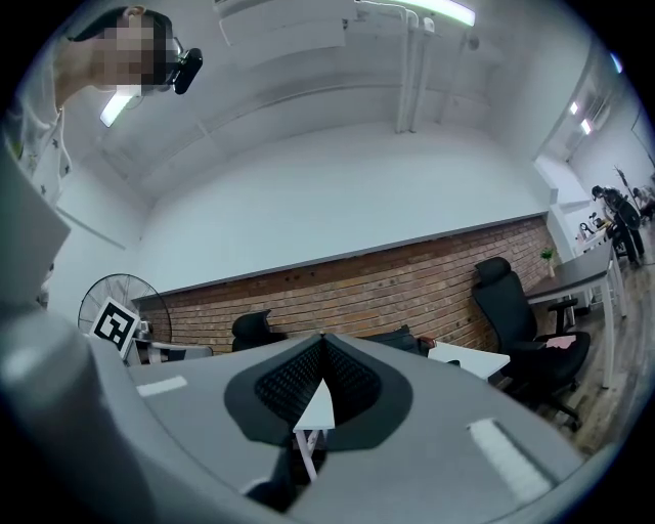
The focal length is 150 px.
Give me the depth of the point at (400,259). 1.041 m
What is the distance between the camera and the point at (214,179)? 1.474 m
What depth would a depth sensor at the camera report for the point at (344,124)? 1.505 m
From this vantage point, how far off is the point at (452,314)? 0.851 m
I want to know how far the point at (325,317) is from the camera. 0.977 m
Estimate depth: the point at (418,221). 0.967 m
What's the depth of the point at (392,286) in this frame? 0.987 m
